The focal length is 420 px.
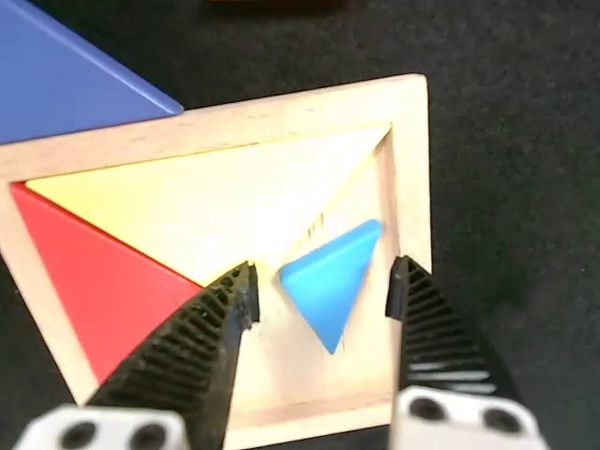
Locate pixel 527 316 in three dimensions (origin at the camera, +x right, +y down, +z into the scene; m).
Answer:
(0.089, 0.037, 0.163)

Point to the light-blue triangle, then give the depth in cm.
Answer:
(331, 280), 13.7 cm

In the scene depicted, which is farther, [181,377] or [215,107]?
[215,107]

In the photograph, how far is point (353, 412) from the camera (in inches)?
6.39

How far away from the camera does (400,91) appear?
116 mm

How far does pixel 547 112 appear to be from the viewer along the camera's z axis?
0.132 m

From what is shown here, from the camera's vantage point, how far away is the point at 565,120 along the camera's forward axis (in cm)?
13.4

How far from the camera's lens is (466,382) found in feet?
0.271

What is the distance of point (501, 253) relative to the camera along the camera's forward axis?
15.1cm

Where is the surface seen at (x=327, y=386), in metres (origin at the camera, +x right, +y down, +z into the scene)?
(0.013, 0.064, 0.162)

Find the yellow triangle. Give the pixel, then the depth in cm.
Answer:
[211, 202], 12.4 cm

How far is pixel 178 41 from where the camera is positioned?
0.112 m

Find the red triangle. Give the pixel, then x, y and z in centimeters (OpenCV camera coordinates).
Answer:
(84,272), at (-6.2, 1.6, 12.7)

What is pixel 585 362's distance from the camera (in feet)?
0.582

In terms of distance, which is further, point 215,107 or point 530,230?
point 530,230

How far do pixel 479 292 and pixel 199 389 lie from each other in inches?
4.43

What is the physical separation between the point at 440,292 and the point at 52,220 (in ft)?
0.348

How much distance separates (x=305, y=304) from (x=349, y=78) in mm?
71

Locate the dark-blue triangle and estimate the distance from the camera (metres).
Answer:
(67, 84), 0.107 metres

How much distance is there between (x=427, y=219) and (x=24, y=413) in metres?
0.156

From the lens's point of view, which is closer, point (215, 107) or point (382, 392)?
point (215, 107)

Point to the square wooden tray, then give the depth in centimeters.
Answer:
(281,107), 11.5 centimeters
